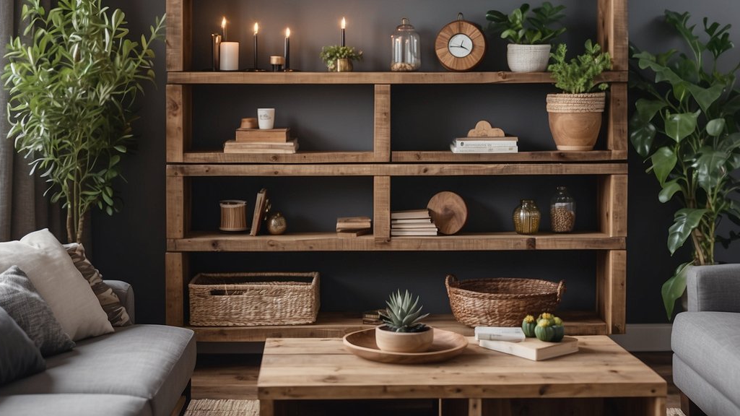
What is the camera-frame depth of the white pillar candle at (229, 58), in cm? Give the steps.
Edge pixels: (229, 41), (229, 71)
Physical span across the view ≈ 14.1 cm
Span in the image = 71 − 41 = 30 px
Focal length ≈ 800 px
Depth = focal length × physical span ÷ span in the image = 800 × 14.1 ÷ 30 = 376.0 cm
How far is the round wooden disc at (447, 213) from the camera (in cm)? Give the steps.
Edge pixels: (447, 191), (447, 235)
Physical span across the view ≈ 21.0 cm
Span in the image = 235 − 191 = 44 px
Depth = focal length × physical span ÷ span in the image = 800 × 21.0 ÷ 44 = 381.8 cm
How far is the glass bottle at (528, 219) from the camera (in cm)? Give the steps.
Edge pixels: (526, 199), (526, 234)
Physical span across the view ≈ 16.7 cm
Span in the image = 234 − 199 = 35 px
Depth = focal length × physical span ÷ span in the image = 800 × 16.7 ÷ 35 = 381.7 cm
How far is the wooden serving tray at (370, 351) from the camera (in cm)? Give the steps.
Edge pixels: (342, 342), (468, 344)
Physical span across the view ≈ 40.3 cm
Span in the image = √((468 − 342)² + (344 − 342)²) = 126 px
Depth = focal length × physical span ÷ span in the image = 800 × 40.3 ÷ 126 = 255.9 cm
